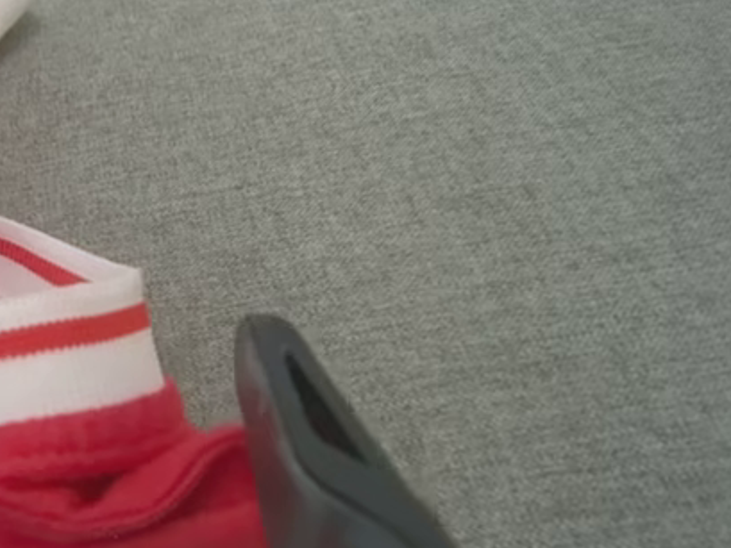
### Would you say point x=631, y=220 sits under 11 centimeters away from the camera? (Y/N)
N

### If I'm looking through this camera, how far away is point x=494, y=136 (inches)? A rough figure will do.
~7 inches

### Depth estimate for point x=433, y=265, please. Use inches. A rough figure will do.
~6 inches

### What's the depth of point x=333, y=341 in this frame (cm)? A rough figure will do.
~15 centimeters

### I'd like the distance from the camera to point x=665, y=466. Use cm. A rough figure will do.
~14 centimeters

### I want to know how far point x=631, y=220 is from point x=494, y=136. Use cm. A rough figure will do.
~3 centimeters

